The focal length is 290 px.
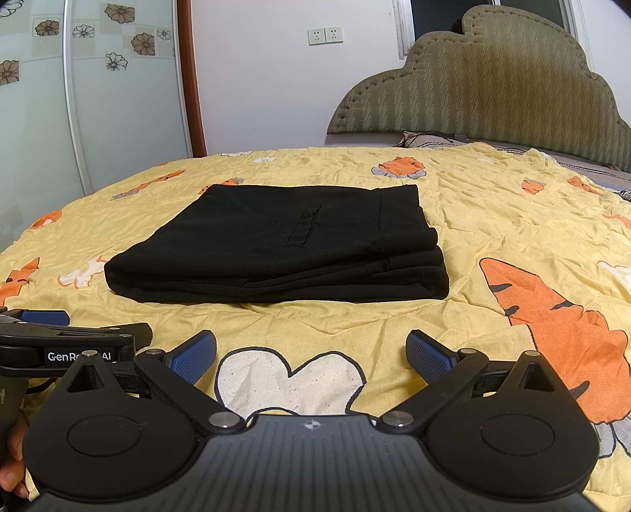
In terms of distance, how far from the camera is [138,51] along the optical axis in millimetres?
879

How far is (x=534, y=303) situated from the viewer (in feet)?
0.55

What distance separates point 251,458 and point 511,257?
0.838ft

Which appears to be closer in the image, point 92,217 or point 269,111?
point 92,217

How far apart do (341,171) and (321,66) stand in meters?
1.05

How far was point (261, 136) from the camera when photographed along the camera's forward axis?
1.42m

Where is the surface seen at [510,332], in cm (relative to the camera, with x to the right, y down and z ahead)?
(10.8, 3.7, 13.2)

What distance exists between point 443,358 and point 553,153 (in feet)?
5.60

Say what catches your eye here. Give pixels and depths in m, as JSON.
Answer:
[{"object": "upholstered headboard", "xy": [493, 87], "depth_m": 1.023}, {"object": "pillow", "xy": [430, 140], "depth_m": 1.030}]

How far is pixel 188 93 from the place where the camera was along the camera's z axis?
1.29m

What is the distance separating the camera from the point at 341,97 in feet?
4.10

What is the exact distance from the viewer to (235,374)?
0.466 ft

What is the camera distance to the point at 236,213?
0.959 ft

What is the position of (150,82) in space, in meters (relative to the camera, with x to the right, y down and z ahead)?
(-0.761, -0.851, 1.019)

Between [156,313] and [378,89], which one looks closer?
[156,313]

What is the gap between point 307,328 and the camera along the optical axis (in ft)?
0.56

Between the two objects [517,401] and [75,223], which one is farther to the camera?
[75,223]

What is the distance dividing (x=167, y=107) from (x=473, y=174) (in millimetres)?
1395
